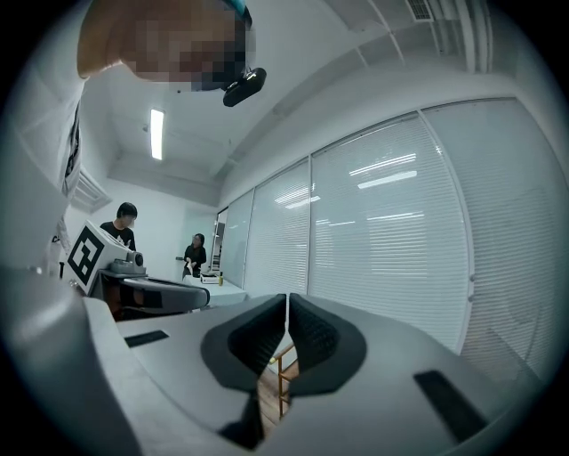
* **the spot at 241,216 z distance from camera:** 7.2 ft
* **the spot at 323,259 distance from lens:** 3.4 ft
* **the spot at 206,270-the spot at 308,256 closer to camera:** The spot at 308,256
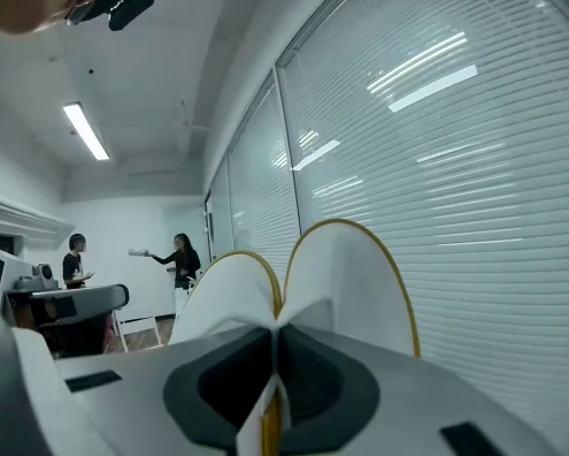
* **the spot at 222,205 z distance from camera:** 6.6 ft
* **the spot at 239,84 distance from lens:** 4.6 ft
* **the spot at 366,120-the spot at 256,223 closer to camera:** The spot at 366,120
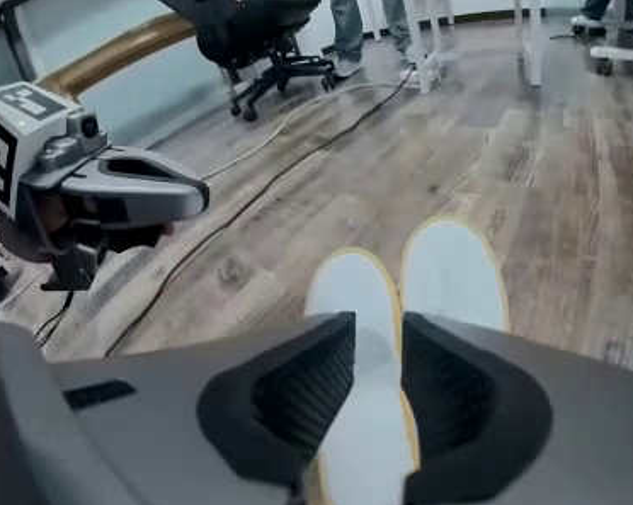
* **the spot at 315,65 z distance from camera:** 3.9 ft
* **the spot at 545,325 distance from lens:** 0.6 ft
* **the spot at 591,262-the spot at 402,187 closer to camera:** The spot at 591,262
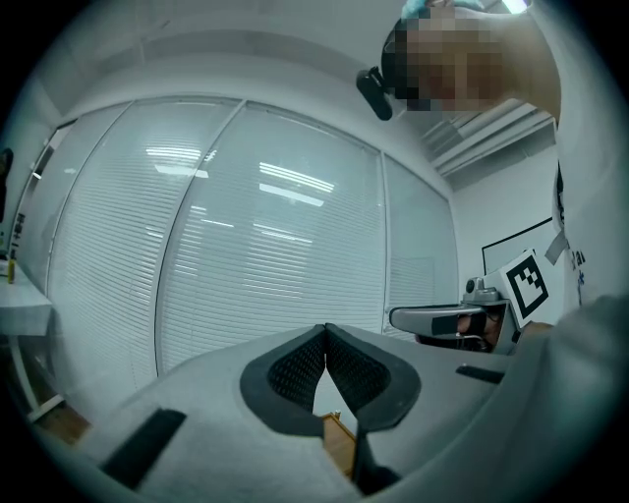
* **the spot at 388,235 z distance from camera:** 2.8 ft
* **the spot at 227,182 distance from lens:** 1.9 ft
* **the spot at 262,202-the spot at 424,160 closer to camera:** The spot at 262,202
